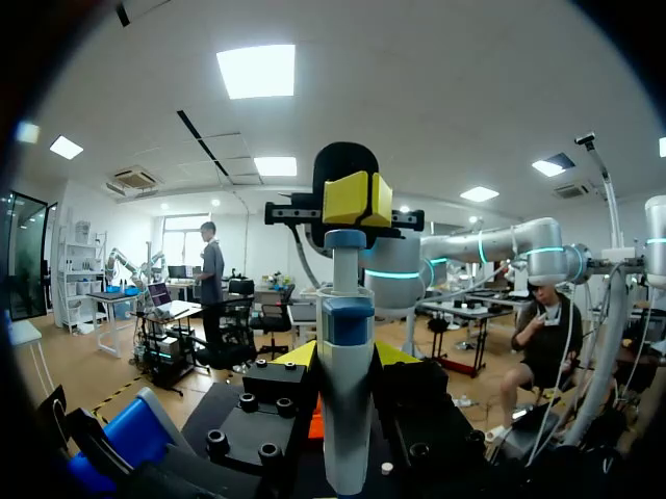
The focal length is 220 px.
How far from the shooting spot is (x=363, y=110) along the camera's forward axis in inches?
69.47

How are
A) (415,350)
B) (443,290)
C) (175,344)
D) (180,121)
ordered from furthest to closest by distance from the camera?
(443,290)
(415,350)
(175,344)
(180,121)

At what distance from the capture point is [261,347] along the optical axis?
2.618 m

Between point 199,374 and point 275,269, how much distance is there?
3388 millimetres

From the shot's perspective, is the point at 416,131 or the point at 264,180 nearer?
the point at 416,131

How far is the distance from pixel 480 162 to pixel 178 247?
21.992ft

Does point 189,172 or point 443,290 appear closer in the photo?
point 189,172

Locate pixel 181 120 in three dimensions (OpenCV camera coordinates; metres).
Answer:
(-1.623, -1.409, 1.419)

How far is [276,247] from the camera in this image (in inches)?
199.10

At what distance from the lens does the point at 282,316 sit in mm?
2648

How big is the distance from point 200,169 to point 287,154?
145.9 cm

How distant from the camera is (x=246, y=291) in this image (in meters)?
2.394

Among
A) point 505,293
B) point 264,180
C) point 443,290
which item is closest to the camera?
point 505,293

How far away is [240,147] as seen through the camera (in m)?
2.271

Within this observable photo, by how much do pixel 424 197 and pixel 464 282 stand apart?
7.167ft

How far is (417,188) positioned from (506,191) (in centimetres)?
186.1

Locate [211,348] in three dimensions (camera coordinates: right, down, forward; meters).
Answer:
(-0.957, 0.644, 1.307)

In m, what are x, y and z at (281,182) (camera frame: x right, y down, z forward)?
(-1.072, -1.349, 3.553)

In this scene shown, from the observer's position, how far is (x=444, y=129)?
1.910 meters

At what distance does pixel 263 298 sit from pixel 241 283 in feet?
4.204

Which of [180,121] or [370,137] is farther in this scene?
[370,137]

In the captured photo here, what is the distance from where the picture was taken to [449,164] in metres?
2.721

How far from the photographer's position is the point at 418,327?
411.1 cm
